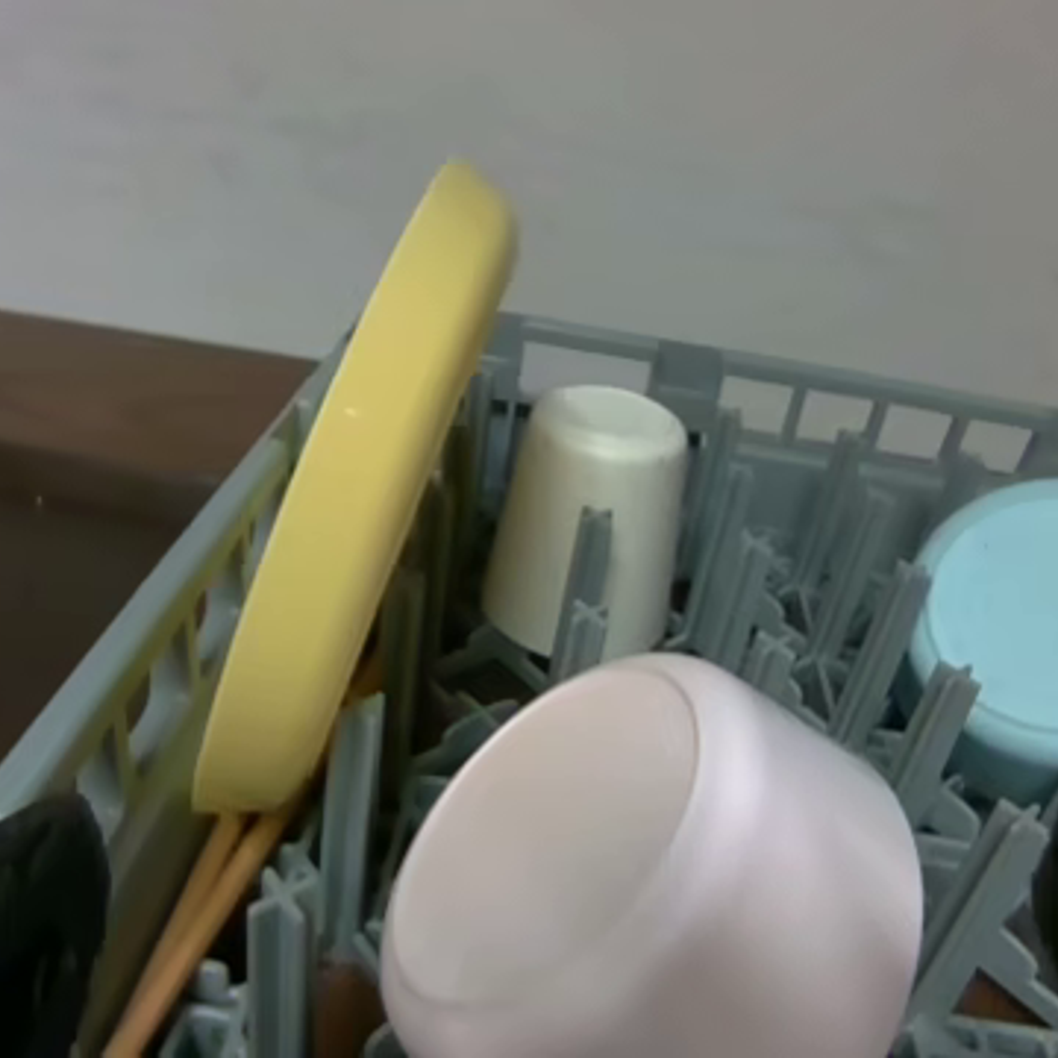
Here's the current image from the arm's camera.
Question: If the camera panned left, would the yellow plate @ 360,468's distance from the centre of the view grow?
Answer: no

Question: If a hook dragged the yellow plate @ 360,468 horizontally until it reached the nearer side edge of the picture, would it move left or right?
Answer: left

